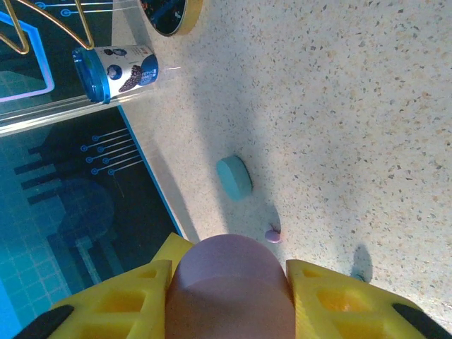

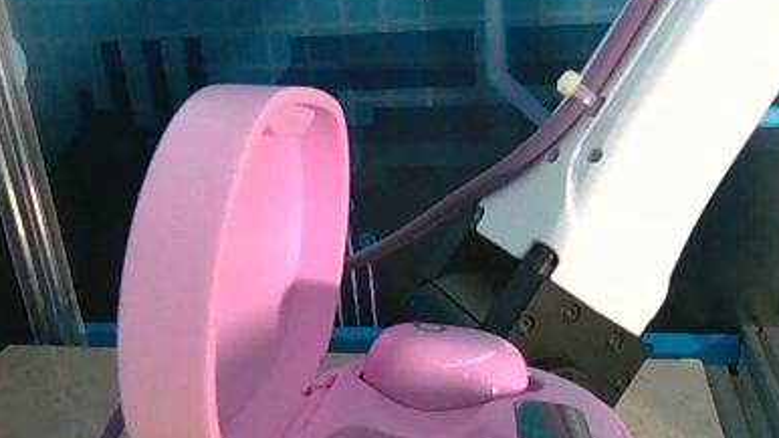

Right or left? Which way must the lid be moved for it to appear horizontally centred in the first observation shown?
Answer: right
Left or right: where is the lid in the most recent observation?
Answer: left
